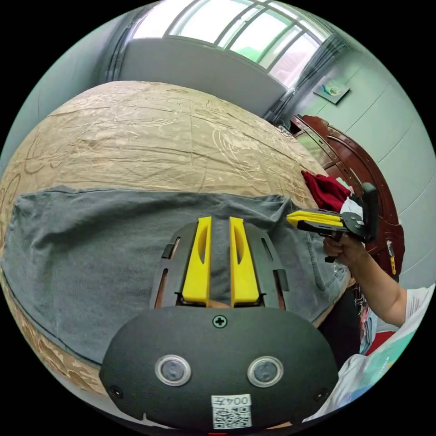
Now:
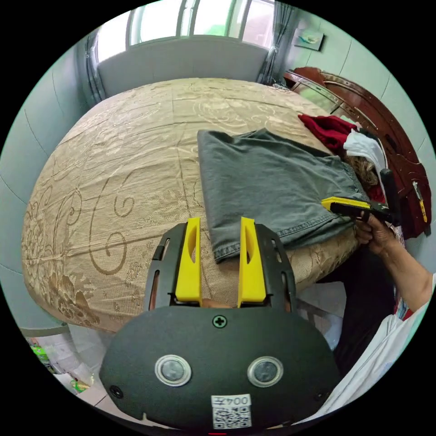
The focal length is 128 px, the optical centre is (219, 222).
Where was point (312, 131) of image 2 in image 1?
[311, 192]
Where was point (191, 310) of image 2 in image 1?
on the gripper
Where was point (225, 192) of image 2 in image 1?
hidden
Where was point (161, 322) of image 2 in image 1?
on the gripper
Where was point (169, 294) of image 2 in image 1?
on the gripper
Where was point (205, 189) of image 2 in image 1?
hidden
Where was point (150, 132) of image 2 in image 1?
[160, 155]
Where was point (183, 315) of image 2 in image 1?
on the gripper
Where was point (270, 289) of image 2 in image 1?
on the gripper
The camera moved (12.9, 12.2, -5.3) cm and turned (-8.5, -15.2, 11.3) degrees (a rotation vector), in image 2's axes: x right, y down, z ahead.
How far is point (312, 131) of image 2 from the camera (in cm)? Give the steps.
Same point in image 1: (311, 192)
Lens distortion: too large to triangulate
Estimated depth: about 49.7 cm
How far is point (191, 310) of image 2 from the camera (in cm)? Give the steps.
Same point in image 1: it moves with the camera, so can't triangulate
Estimated depth: about 5.0 cm
